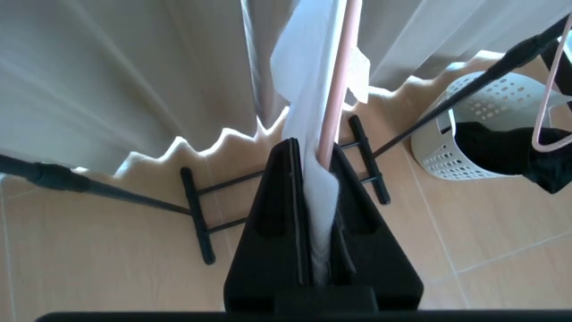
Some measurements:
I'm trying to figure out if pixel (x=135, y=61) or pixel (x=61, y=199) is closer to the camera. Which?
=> I'd say pixel (x=135, y=61).
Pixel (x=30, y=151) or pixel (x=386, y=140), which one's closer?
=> Should be pixel (x=30, y=151).
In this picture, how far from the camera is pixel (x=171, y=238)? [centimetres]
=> That's 116.9 cm.
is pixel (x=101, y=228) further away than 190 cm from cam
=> No.
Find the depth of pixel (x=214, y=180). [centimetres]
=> Around 122.6 cm.
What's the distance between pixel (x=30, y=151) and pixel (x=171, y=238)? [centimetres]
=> Best guess: 55.9 cm.
